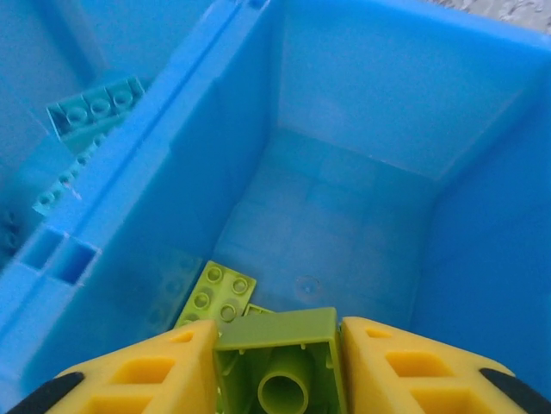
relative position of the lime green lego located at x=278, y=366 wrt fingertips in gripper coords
Left by 0.0 inches, down by 0.0 inches, back by 0.4 inches
